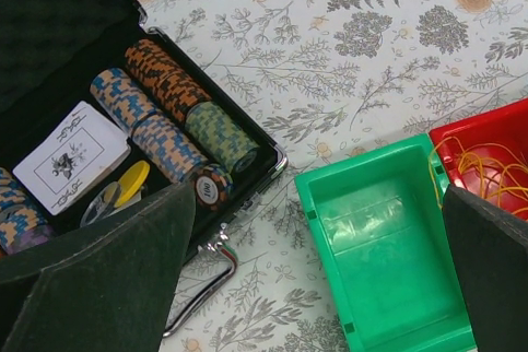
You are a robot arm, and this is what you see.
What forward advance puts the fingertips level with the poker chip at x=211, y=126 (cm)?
~18.5 centimeters.

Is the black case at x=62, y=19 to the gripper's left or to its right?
Left.

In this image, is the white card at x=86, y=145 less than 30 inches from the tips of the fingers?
Yes.

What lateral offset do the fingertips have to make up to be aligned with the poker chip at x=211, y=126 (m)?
Left: 0.103 meters.

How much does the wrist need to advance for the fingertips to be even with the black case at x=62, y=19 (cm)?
~25.8 centimeters.

